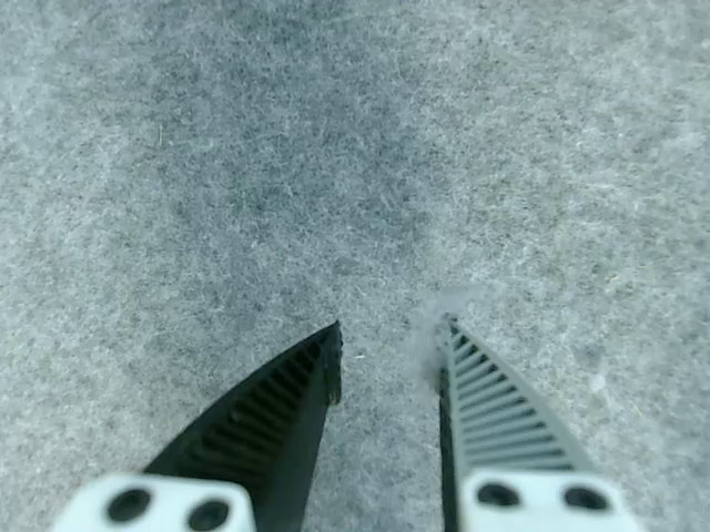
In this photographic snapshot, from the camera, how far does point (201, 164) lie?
0.550ft

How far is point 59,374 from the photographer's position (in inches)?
6.83

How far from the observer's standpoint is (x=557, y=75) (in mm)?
156

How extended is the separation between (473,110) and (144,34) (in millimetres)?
111

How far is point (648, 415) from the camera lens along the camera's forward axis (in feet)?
0.510

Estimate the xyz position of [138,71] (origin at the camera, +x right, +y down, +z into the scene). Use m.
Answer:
(-0.072, -0.065, 0.168)

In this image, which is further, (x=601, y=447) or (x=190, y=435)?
(x=601, y=447)

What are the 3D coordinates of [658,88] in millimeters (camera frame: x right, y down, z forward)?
(93, -55, 153)

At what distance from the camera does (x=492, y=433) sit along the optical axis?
0.296 ft

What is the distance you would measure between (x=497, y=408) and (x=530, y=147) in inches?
3.63

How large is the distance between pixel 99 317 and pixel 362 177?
0.102 meters

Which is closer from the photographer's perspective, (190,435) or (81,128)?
(190,435)

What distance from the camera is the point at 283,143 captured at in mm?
164

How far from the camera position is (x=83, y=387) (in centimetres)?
17.3

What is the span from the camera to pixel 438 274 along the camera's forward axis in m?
0.161

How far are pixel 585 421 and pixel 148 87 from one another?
178 millimetres

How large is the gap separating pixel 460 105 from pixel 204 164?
86 mm

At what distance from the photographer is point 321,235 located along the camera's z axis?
0.164 m

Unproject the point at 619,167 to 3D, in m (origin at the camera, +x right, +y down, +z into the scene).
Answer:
(0.082, -0.030, 0.154)

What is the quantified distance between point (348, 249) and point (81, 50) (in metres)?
0.113

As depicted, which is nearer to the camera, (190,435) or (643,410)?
(190,435)
